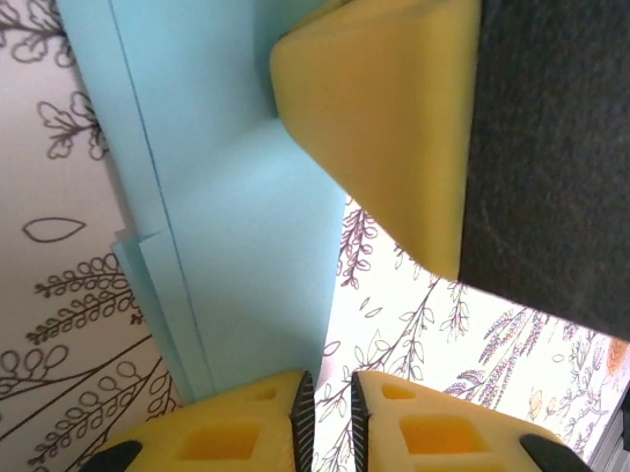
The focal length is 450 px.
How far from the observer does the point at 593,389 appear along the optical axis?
0.238m

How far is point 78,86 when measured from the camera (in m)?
0.059

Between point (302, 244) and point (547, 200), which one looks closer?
point (547, 200)

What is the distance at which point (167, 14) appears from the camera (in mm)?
63

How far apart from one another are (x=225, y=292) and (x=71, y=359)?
0.083 feet

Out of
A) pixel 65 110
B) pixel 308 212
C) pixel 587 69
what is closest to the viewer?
pixel 587 69

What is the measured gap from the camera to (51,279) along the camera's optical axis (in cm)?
6.1

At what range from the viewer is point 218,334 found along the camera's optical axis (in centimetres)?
8.0

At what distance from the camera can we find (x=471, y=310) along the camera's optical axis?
13.7 cm

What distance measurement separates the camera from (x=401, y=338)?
11.6 cm

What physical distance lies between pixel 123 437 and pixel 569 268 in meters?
0.066

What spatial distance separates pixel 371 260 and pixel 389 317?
1.8 centimetres

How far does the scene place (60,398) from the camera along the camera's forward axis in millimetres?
65

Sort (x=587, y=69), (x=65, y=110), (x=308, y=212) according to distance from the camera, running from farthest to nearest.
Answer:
1. (x=308, y=212)
2. (x=65, y=110)
3. (x=587, y=69)

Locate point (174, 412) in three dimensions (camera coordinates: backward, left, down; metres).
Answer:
(-0.074, 0.023, 0.029)

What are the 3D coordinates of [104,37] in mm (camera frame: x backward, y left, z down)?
(-59, 28, -26)

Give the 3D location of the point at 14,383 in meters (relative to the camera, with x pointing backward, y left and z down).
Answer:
(-0.061, 0.040, 0.020)

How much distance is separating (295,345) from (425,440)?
0.032 metres

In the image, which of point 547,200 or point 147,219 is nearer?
point 547,200

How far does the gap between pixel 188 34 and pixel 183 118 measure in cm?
1.2

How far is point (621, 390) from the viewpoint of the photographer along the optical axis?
10.96 inches

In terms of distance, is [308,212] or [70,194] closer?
[70,194]

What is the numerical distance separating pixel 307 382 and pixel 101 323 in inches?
1.55
